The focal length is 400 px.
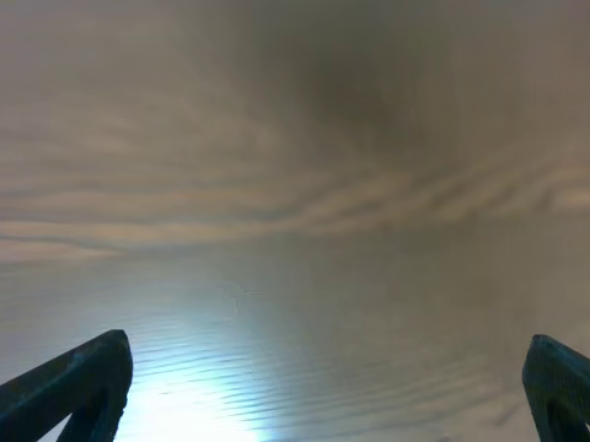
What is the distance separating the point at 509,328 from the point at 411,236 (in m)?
0.12

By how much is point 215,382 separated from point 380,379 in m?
0.13

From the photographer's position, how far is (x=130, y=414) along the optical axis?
30.7cm

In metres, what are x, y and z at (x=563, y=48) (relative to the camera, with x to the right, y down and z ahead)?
(0.248, -0.160, 0.346)

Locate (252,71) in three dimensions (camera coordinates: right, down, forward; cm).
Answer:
(-3.4, -12.2, 32.8)

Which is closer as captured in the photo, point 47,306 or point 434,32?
point 47,306

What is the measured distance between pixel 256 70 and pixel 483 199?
221 millimetres

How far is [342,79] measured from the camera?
1.090 feet

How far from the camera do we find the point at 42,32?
32.0 cm

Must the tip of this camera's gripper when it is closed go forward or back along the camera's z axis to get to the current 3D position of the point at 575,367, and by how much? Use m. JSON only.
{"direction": "back", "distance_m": 0.022}

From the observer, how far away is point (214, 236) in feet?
1.05

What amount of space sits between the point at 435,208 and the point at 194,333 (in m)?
0.22

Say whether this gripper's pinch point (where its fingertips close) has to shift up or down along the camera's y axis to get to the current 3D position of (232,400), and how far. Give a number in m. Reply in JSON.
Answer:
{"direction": "down", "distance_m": 0.105}

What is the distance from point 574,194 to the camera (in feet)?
1.11

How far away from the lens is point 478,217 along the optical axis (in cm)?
33.2

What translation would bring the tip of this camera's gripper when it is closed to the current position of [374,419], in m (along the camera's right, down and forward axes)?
(0.057, 0.126, 0.222)

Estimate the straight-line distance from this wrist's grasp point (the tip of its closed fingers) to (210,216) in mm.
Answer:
240

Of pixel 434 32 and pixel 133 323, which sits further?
pixel 434 32

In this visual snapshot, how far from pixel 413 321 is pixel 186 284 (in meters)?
0.18

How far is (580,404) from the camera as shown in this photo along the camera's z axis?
7.1cm

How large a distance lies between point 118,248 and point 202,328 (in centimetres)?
8.8

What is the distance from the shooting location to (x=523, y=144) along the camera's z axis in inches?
13.32

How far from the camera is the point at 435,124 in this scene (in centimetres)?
33.5

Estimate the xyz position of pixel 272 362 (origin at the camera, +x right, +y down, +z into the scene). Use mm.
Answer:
(-17, 111, 315)
